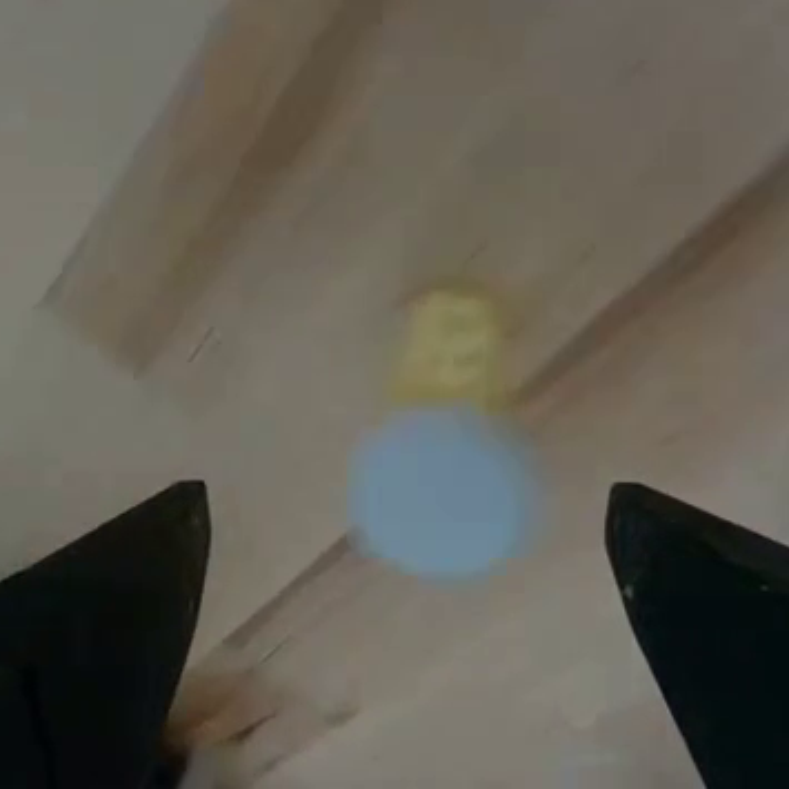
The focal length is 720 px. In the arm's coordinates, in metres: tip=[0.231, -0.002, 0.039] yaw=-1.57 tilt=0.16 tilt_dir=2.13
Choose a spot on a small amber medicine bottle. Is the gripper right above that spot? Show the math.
Small amber medicine bottle: pixel (452, 356)
Spot straight below the gripper: (418, 521)
Gap right in the image ≈ 0.004 m
Gap up in the image ≈ 0.005 m
Image right, in the arm's axes = (cos(yaw), sin(yaw)) = (cos(-1.57), sin(-1.57)) = (0.001, -1.000)
Image up, in the arm's axes = (-sin(yaw), cos(yaw)) = (1.000, 0.001)
Move = gap right × image right + gap up × image up = 0.004 × (0.001, -1.000) + 0.005 × (1.000, 0.001) = (0.005, -0.004) m
Target = tip + move = (0.231, -0.002) + (0.005, -0.004) = (0.236, -0.006) m
Length of the move = √(0.005² + (-0.004)²) = 0.006 m
Lined up (within 0.02 m)? 0.006 < 0.02, so yes
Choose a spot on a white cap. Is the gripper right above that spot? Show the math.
White cap: pixel (447, 494)
Spot straight below the gripper: (418, 521)
Gap right in the image ≈ 0.004 m
Gap up in the image ≈ 0.009 m
Image right, in the arm's axes = (cos(yaw), sin(yaw)) = (cos(-1.57), sin(-1.57)) = (0.001, -1.000)
Image up, in the arm's axes = (-sin(yaw), cos(yaw)) = (1.000, 0.001)
Move = gap right × image right + gap up × image up = 0.004 × (0.001, -1.000) + 0.009 × (1.000, 0.001) = (0.009, -0.004) m
Target = tip + move = (0.231, -0.002) + (0.009, -0.004) = (0.240, -0.006) m
Length of the move = √(0.009² + (-0.004)²) = 0.010 m
Lined up (within 0.02 m)? 0.010 < 0.02, so yes
